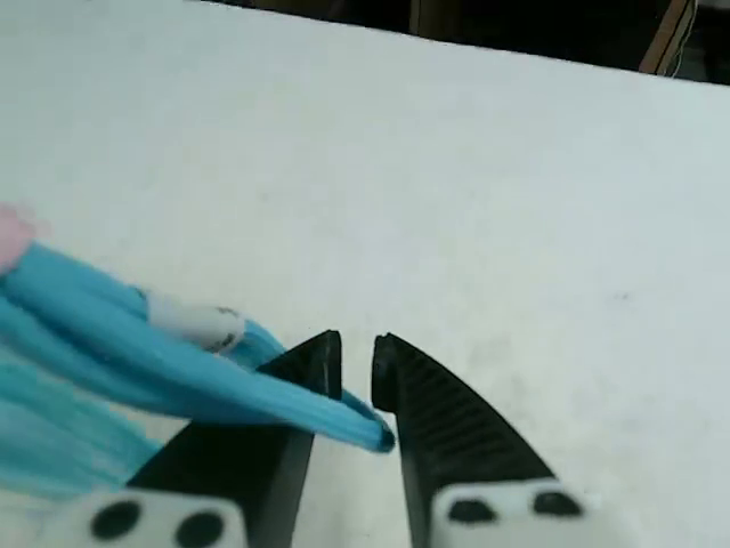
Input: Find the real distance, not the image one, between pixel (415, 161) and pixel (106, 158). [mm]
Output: Approximately 174 mm.
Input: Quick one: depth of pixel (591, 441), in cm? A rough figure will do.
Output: Somewhere near 19 cm.
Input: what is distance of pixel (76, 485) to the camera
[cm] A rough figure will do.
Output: It's roughly 17 cm from the lens.
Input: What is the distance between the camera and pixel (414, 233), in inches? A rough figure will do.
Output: Around 10 in.
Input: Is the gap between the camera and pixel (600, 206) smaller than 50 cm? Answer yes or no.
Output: Yes
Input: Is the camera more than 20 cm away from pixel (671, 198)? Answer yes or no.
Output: Yes
